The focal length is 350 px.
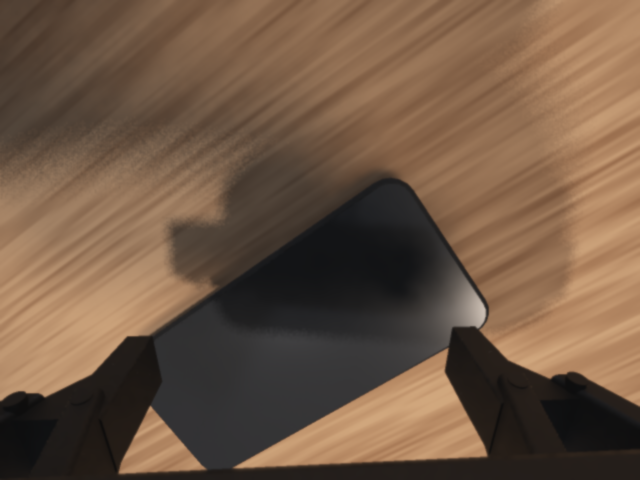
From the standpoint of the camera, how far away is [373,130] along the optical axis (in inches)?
5.34

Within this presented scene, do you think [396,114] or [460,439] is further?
[460,439]

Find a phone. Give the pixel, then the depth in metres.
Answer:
(313, 327), 0.147 metres

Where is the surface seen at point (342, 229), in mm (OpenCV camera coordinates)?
(9, -4, 137)

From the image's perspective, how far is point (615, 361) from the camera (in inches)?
5.83

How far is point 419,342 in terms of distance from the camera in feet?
0.47

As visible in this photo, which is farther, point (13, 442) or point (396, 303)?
point (396, 303)

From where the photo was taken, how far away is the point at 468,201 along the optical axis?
0.14 metres

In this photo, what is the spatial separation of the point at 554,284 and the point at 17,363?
0.829 feet

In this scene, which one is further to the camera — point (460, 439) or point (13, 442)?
point (460, 439)

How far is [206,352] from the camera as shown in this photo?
0.15 meters

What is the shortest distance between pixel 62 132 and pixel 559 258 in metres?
0.21

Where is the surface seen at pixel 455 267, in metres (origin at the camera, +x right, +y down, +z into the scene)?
(0.053, 0.011, 0.136)

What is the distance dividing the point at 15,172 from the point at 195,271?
8.9cm

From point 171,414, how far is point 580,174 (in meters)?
0.20

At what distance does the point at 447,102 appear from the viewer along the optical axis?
0.13m

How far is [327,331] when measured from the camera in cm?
14.7

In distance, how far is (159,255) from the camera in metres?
0.15
